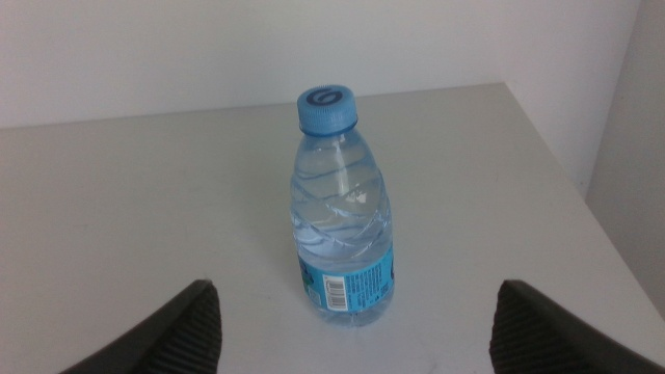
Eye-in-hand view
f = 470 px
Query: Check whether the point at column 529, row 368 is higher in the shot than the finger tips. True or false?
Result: False.
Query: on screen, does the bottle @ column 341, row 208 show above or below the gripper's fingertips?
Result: Above.
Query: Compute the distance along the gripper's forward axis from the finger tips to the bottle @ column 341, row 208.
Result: Roughly 14.4 cm.
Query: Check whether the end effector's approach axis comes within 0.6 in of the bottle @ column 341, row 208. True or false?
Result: false
